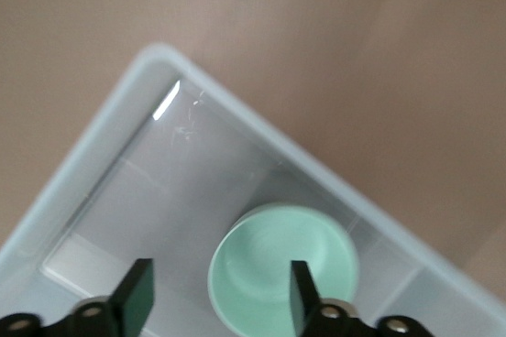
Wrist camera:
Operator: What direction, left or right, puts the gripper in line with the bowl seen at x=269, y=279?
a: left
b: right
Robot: b
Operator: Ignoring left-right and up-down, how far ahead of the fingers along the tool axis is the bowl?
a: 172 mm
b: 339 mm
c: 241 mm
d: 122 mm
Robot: a
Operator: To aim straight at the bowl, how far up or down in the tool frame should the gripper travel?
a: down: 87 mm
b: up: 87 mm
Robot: a
